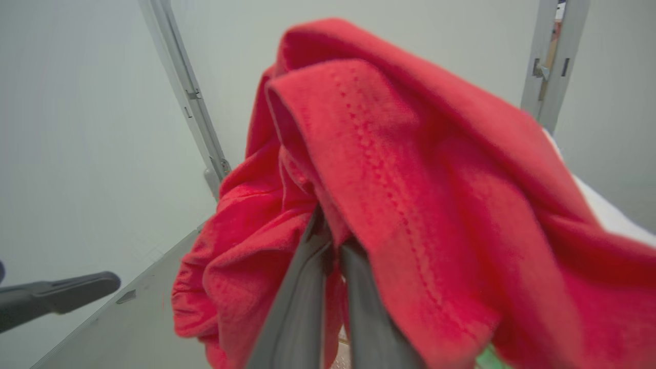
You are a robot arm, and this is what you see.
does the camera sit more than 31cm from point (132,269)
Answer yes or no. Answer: yes
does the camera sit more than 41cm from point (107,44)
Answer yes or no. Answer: yes
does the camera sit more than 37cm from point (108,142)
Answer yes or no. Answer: yes
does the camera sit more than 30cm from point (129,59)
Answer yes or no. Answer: yes
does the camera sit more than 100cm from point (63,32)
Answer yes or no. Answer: no
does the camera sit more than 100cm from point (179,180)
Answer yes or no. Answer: no
